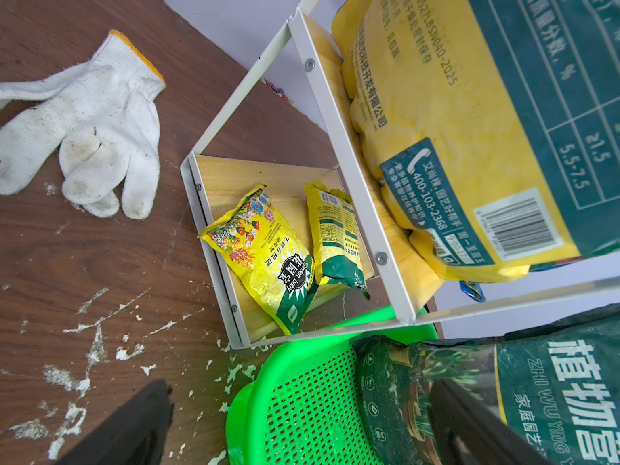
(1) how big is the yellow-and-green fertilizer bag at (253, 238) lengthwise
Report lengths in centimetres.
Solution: 13.6 centimetres
